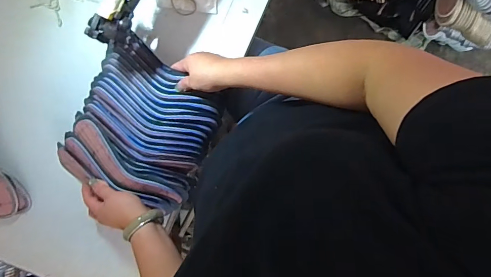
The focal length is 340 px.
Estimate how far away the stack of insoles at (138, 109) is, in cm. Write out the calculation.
Edges: (149, 48), (80, 181)
Actual size ≈ 26.5 cm
Size in pixels = √((149 - 80)² + (181 - 48)²) = 150 px
Distance = focal length × actual size / size in pixels = 340 × 26.5 / 150 = 60.1 cm
